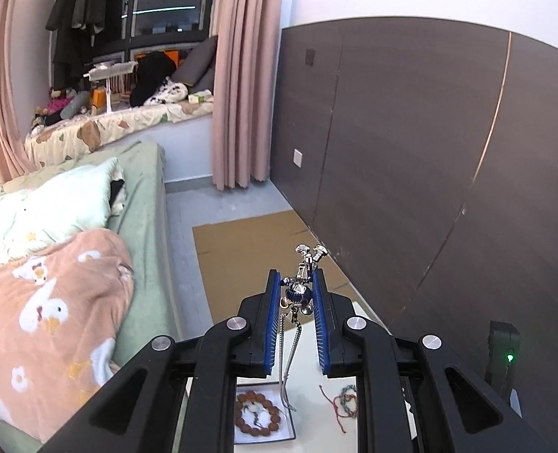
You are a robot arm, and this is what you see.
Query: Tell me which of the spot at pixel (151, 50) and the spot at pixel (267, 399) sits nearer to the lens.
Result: The spot at pixel (267, 399).
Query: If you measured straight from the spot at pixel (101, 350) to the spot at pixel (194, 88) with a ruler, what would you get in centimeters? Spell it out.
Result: One hundred seventy-one centimetres.
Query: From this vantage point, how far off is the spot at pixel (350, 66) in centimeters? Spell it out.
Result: Eighty-eight centimetres.
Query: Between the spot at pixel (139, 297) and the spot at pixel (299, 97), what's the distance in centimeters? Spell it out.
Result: One hundred thirty-two centimetres.
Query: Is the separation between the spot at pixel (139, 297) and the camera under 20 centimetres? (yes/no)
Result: No.
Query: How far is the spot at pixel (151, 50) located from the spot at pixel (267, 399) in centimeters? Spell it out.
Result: Two hundred seventy-one centimetres.
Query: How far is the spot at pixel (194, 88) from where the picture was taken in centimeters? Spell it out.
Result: One hundred fifty-one centimetres.
